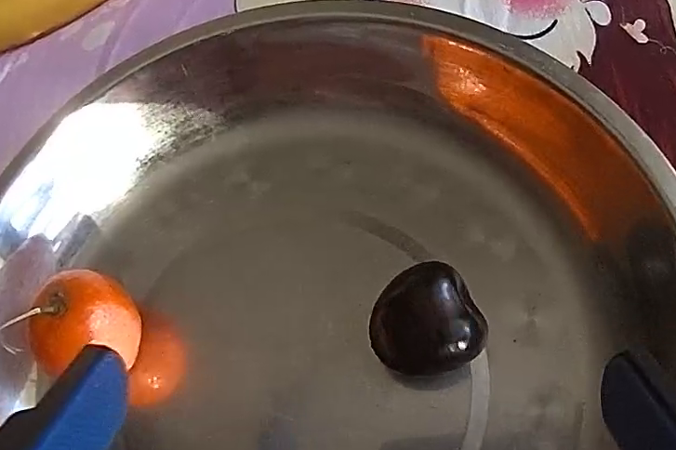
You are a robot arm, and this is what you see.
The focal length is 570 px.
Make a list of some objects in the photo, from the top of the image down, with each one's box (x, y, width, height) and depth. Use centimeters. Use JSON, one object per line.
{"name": "dark cherry", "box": [369, 261, 119, 116], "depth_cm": 13.8}
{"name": "orange tomato", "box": [28, 270, 113, 107], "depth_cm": 14.6}
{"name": "orange tomato", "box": [128, 312, 60, 95], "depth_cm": 16.5}

